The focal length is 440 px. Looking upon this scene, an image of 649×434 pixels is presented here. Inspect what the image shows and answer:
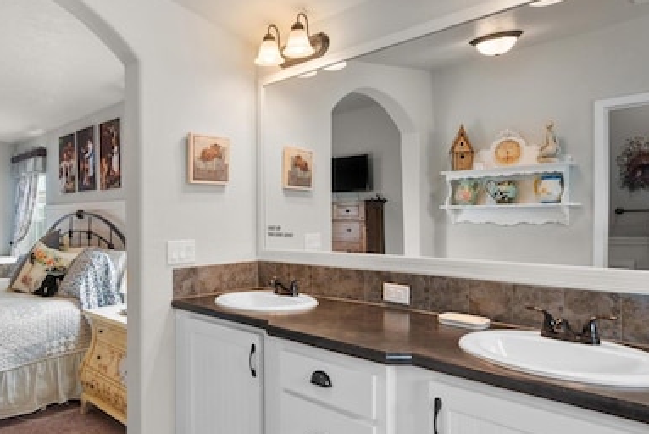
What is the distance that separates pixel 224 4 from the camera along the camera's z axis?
6.79 feet

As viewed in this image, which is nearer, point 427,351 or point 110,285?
point 427,351

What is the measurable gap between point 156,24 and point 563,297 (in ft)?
6.50

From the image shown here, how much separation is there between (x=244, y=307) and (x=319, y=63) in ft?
4.13

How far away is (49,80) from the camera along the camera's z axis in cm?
341

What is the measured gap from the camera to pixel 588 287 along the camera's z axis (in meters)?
1.54

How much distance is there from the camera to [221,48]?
225cm

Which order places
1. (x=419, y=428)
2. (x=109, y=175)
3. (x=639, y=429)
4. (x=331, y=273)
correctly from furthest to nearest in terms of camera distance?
(x=109, y=175), (x=331, y=273), (x=419, y=428), (x=639, y=429)

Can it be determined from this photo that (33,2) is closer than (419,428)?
No

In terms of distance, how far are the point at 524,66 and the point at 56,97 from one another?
3880 millimetres

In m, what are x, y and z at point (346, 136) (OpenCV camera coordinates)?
(0.09, -0.39, 2.19)

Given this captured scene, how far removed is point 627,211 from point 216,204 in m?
1.65

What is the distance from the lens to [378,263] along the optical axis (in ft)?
6.64

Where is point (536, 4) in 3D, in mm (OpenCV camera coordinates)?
(714, -737, 1651)

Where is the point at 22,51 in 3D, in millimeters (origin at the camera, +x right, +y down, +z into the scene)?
(-2184, -1194, 2888)

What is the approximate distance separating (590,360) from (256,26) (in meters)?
2.02

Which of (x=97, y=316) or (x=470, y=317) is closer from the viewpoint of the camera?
(x=470, y=317)

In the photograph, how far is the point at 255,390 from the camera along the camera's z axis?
1683mm

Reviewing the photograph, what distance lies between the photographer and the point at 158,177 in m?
1.94

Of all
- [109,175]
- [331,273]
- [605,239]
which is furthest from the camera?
[109,175]

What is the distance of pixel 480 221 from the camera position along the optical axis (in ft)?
5.83

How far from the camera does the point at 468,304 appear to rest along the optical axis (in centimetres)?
177

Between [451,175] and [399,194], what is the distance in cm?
24
